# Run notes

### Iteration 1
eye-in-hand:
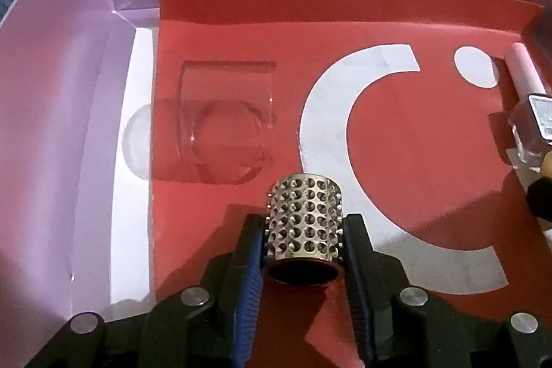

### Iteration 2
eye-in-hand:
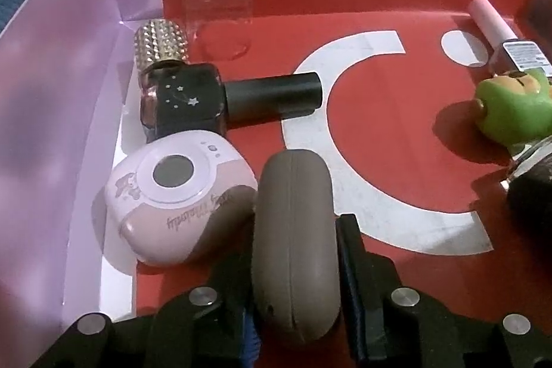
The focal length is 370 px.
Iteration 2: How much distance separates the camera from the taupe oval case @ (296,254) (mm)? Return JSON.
{"estimate_mm": 80}

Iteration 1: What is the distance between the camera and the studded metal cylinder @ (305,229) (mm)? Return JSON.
{"estimate_mm": 104}

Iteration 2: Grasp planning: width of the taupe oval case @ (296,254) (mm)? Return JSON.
{"estimate_mm": 20}

